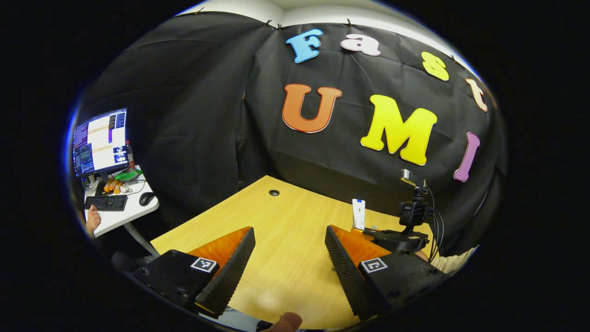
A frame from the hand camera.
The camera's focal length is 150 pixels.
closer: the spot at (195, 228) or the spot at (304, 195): The spot at (195, 228).
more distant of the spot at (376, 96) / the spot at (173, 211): The spot at (173, 211).
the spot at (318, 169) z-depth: 29 in.
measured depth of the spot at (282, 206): 24 in.
